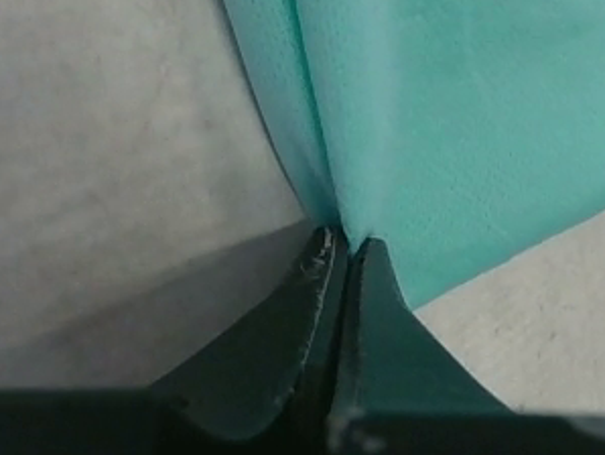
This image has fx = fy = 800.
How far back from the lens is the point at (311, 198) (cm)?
I'd estimate 14.8 cm.
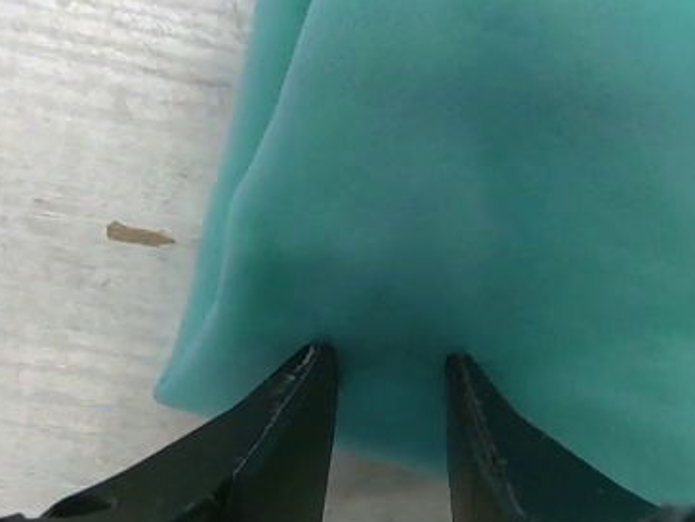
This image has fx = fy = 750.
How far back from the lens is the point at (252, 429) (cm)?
I'd estimate 10.0 cm.
